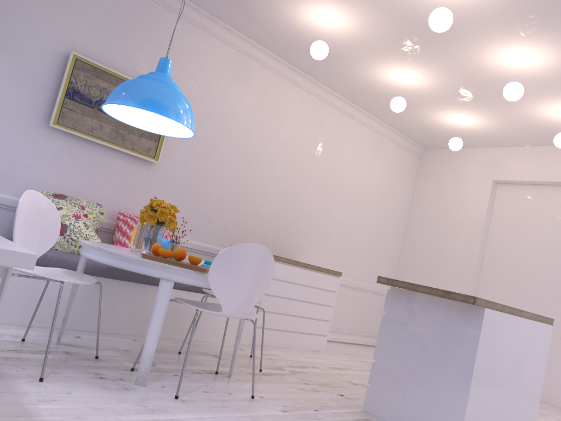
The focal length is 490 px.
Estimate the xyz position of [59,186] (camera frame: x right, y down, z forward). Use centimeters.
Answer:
(-179, -19, 394)

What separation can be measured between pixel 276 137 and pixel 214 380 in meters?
3.08

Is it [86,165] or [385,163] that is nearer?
[86,165]

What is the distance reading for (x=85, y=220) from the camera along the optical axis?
369cm

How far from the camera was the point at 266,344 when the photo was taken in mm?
4581

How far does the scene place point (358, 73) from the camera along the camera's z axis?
17.0 feet

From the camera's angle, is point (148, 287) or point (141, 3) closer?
point (148, 287)

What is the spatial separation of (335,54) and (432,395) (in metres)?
3.37

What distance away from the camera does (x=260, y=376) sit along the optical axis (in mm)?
3296

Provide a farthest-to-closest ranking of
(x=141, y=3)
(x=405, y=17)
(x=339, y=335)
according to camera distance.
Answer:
1. (x=339, y=335)
2. (x=141, y=3)
3. (x=405, y=17)

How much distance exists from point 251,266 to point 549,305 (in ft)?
14.7

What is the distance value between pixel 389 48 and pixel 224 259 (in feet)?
9.54

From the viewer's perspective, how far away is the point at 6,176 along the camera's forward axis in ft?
12.1

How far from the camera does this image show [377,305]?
22.3 ft

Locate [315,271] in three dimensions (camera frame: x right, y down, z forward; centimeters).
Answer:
(36, 62, 497)

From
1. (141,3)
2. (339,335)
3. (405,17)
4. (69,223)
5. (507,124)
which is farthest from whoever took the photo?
(339,335)

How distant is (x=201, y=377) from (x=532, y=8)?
3.36m

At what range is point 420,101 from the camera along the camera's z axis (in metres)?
5.52

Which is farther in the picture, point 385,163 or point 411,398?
point 385,163

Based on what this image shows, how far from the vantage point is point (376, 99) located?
5766 mm

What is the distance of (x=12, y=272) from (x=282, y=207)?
119 inches

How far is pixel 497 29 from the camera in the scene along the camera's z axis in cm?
379

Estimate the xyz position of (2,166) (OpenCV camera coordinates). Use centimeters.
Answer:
(-209, -33, 366)
